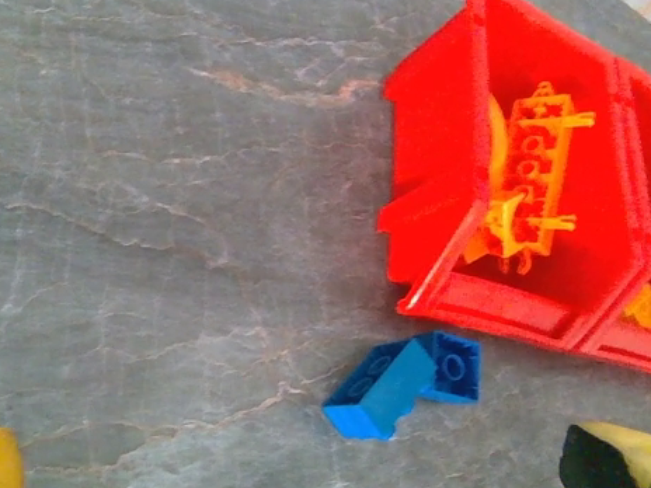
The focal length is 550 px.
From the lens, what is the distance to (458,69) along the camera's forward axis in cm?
28.9

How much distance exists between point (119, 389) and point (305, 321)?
0.095 m

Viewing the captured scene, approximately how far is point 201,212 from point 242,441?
0.107 meters

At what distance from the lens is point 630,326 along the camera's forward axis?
1.125 feet

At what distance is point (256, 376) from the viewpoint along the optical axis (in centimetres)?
25.3

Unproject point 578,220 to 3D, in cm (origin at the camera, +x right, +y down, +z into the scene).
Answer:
(14.6, -1.3, 33.2)

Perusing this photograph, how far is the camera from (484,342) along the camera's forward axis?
0.337m

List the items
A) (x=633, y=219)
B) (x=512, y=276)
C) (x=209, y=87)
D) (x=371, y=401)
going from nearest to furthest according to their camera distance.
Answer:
1. (x=371, y=401)
2. (x=209, y=87)
3. (x=633, y=219)
4. (x=512, y=276)

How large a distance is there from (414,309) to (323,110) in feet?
0.420

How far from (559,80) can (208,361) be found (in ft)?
0.902

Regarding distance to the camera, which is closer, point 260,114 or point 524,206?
point 260,114

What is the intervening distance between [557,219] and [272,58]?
18.3 centimetres

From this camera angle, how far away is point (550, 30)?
0.326 meters

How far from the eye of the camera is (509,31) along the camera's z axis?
32.4 cm

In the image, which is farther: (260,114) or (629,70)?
(629,70)

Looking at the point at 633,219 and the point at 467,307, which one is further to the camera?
the point at 633,219

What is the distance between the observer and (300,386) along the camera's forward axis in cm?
26.4

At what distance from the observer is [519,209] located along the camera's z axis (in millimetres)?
331

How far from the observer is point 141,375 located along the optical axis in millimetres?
226

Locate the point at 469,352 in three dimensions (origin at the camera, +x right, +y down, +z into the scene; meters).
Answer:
(0.076, 0.058, 0.301)

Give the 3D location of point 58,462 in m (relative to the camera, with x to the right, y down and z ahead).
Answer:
(-0.102, 0.083, 0.201)

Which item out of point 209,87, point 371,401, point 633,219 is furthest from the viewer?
point 633,219
